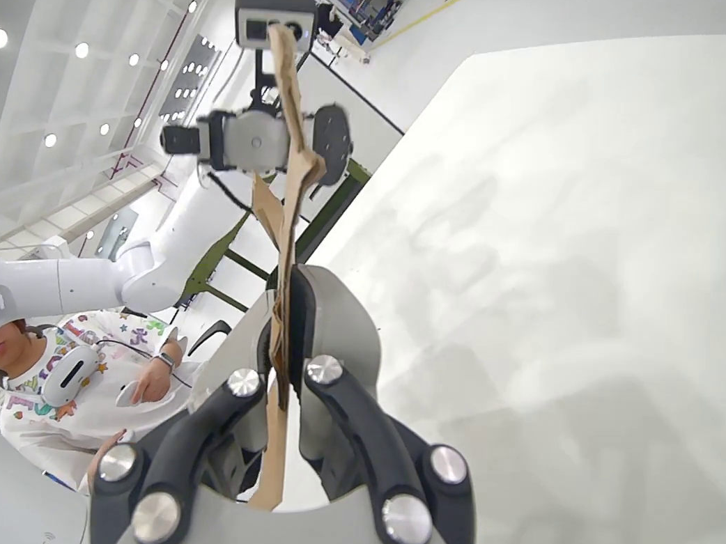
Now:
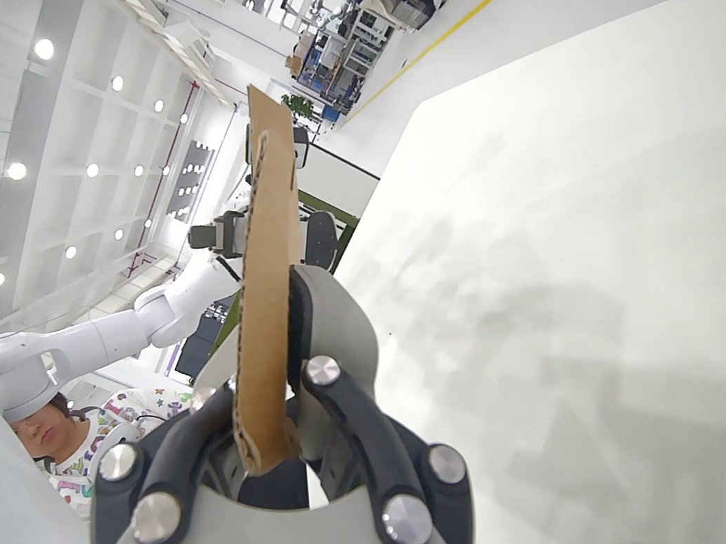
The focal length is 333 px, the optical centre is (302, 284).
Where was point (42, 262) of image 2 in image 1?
[18, 146]
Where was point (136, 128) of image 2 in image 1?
[137, 9]
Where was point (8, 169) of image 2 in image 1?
out of view
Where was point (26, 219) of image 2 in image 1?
[3, 95]
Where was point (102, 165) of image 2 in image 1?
[94, 46]
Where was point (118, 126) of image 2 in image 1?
[116, 3]
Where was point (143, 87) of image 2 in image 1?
out of view
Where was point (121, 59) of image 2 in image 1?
out of view
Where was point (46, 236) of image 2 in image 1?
[24, 118]
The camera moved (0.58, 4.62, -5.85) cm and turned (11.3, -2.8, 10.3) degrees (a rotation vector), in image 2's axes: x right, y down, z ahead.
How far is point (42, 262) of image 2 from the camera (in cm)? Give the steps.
Match in image 1: (18, 146)
Lens distortion: too large to triangulate
Depth ≈ 489.7 cm
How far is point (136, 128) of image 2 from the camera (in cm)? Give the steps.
Match in image 1: (137, 9)
Lens distortion: too large to triangulate
Depth ≈ 561.3 cm
